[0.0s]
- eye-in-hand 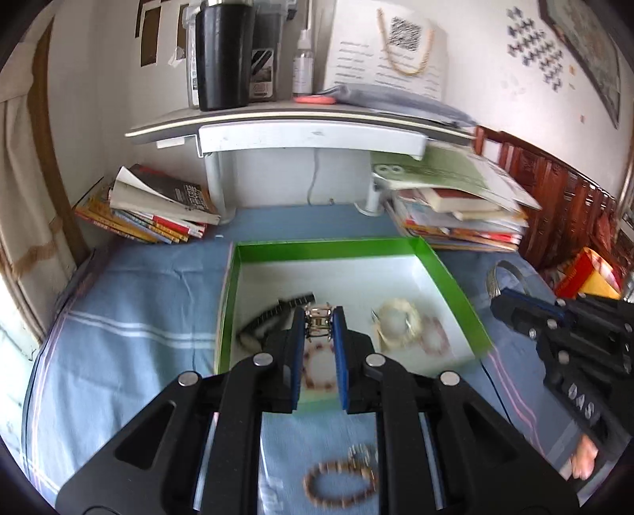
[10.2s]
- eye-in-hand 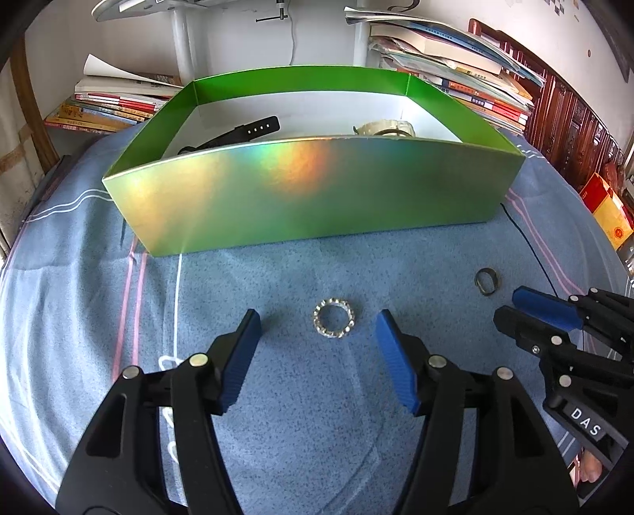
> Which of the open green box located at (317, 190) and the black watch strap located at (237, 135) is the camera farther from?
the black watch strap
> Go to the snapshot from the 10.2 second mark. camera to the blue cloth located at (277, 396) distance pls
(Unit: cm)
10.2 cm
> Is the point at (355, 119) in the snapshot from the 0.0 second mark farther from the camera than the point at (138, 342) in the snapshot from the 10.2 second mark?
yes
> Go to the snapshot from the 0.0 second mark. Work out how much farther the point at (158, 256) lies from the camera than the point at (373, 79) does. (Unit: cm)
5.1 cm
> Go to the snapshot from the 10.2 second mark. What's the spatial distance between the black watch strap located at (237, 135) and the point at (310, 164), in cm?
14.6 cm
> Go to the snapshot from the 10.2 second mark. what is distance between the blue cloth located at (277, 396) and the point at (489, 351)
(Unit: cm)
12.6 cm
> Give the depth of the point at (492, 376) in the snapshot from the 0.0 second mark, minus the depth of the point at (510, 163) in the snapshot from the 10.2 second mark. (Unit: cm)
10.7 cm
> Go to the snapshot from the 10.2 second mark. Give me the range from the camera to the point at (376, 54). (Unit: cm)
36.9 cm
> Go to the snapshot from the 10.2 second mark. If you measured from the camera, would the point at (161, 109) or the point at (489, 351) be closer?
the point at (489, 351)
